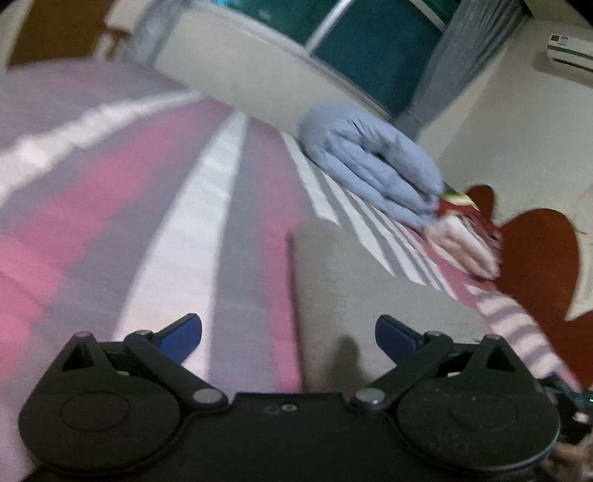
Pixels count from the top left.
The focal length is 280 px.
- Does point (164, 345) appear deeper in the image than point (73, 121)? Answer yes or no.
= No
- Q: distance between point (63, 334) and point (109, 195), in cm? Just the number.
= 14.2
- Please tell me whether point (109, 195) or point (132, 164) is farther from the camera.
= point (132, 164)
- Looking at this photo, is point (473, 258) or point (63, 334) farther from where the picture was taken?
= point (473, 258)
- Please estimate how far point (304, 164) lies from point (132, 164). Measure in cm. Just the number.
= 54.9
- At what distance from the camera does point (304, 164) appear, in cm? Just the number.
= 74.2
